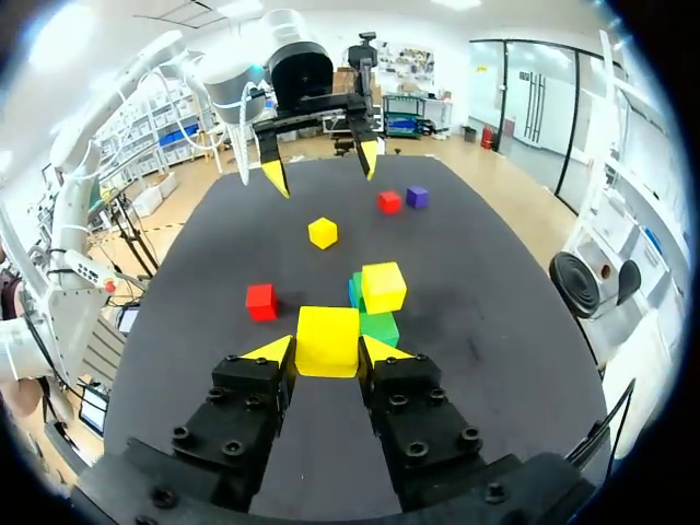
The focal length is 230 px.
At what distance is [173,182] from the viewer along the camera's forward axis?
8.543 ft

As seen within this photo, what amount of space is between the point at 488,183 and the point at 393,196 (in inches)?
104.43

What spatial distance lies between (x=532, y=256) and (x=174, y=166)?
5.204 meters

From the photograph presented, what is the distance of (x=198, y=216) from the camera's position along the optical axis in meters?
0.453

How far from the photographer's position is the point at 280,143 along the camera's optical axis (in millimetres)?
3605

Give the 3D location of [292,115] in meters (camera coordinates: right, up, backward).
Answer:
(-0.049, 0.161, -0.231)

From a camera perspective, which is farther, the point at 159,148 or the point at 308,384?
the point at 159,148

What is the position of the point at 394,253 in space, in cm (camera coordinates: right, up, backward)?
(8.8, 0.2, -33.4)

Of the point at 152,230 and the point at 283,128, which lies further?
the point at 152,230

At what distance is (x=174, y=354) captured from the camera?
21.8 centimetres

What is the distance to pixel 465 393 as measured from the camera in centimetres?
17.5

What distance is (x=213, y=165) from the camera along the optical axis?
10.277 ft

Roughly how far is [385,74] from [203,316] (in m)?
4.720

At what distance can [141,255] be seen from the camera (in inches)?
61.57

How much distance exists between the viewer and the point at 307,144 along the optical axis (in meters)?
3.412

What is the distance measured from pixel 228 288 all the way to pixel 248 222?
0.526 feet

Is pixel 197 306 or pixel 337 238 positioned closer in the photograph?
pixel 197 306
